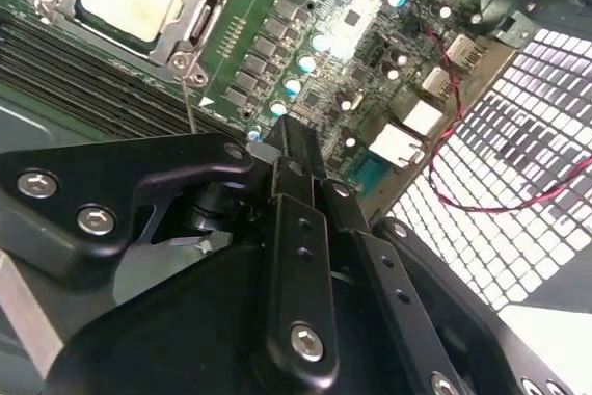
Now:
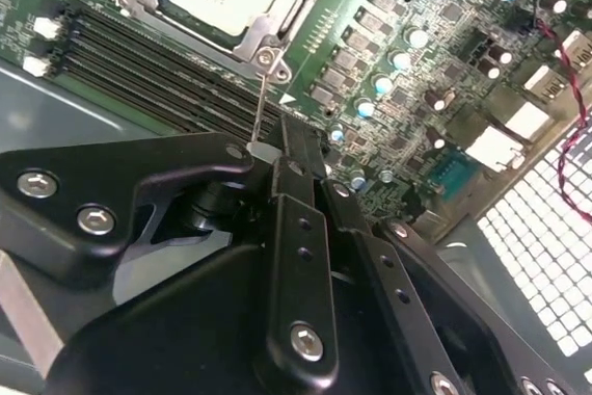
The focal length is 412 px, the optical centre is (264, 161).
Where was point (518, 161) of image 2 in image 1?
[419, 157]
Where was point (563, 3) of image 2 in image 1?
[447, 10]
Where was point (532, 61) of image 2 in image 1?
[431, 63]
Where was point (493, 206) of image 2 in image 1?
[398, 200]
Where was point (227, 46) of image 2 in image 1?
[144, 51]
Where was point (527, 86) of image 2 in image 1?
[424, 87]
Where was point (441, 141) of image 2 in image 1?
[352, 140]
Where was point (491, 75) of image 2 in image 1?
[391, 76]
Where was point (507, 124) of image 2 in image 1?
[405, 122]
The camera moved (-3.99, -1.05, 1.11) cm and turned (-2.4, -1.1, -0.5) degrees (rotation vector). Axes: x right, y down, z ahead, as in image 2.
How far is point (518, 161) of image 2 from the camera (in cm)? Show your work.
Match in image 1: (419, 157)
Lens distortion: small
Without the rotation = (419, 157) rotated by (2.4, 1.1, 0.5) degrees = (428, 141)
Disparity in x = 428 - 518 = -90 px
Pixels from centre = 428 - 264 = 164 px
Depth = (focal length · move right - pixels from centre · move ahead) / disparity = (412 · (-3.99) - 164 · 1.11) / (-90) = (-1643.88 - 182.04) / (-90) = -1825.92 / (-90) = 20.3 cm
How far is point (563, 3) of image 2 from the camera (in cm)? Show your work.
Match in image 1: (447, 10)
Lens distortion: small
Without the rotation = (447, 10) rotated by (2.4, 1.1, 0.5) degrees = (461, -10)
Disparity in x = 461 - 563 = -102 px
Pixels from centre = 461 - 264 = 197 px
Depth = (focal length · move right - pixels from centre · move ahead) / disparity = (412 · (-3.99) - 197 · 1.11) / (-102) = (-1643.88 - 218.67) / (-102) = -1862.55 / (-102) = 18.3 cm
